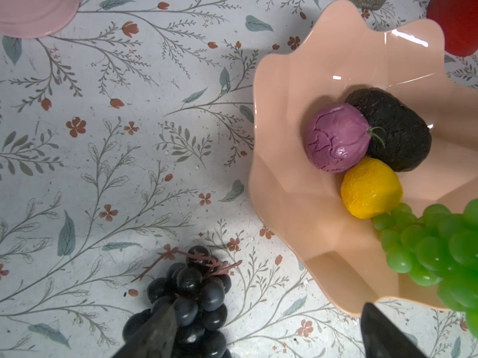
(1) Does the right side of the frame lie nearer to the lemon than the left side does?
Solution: yes
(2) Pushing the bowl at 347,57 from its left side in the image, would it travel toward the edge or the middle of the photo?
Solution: the edge
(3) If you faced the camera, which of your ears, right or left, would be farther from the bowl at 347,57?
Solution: right
